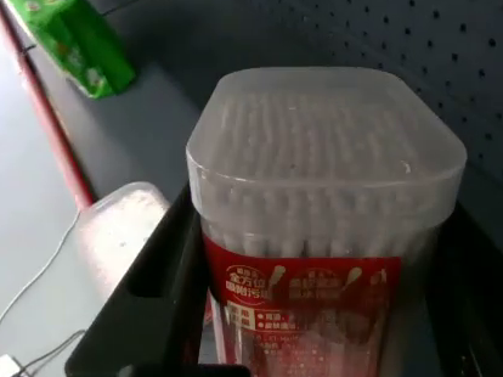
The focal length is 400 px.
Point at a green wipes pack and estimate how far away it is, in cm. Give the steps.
Pixel: (62, 21)
Edge pixels: (44, 47), (90, 5)
Span in pixels = sqrt((90 - 44)^2 + (47 - 5)^2) = 62 px
Actual span ≈ 6.5 cm
Distance = focal length * actual span / span in pixels = 400 * 6.5 / 62 = 41.9 cm
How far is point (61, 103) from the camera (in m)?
0.493
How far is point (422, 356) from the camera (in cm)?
26.0
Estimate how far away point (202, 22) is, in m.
0.559
